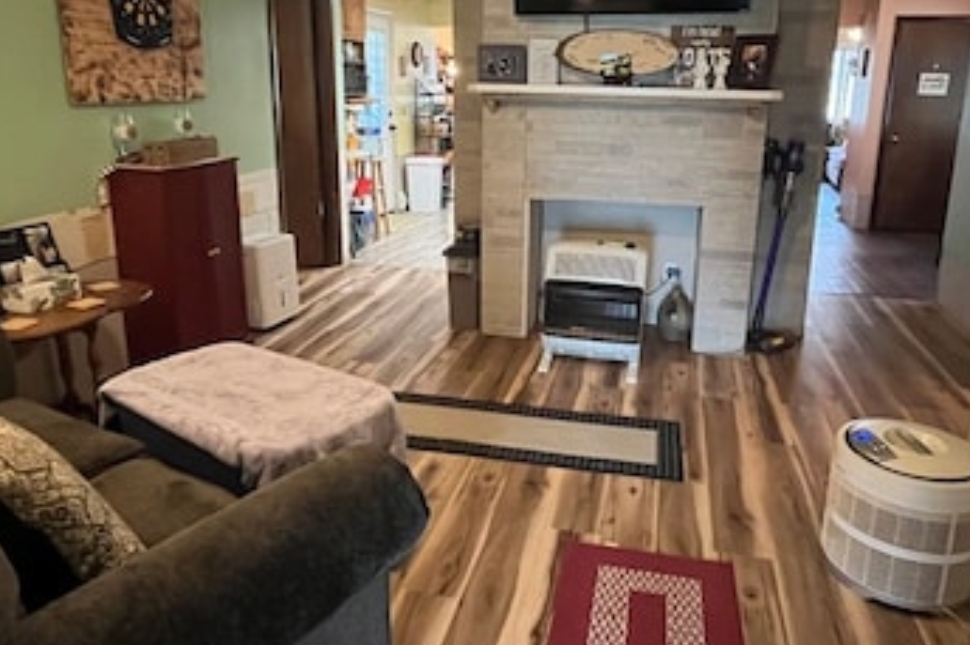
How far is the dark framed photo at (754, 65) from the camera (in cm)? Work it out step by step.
Endpoints: (751, 34), (751, 90)
Real size: about 27.4 cm
Size in pixels = 90 - 34 = 56 px
Focal length: about 690 px
Depth = focal length * real size / size in pixels = 690 * 27.4 / 56 = 337.6 cm
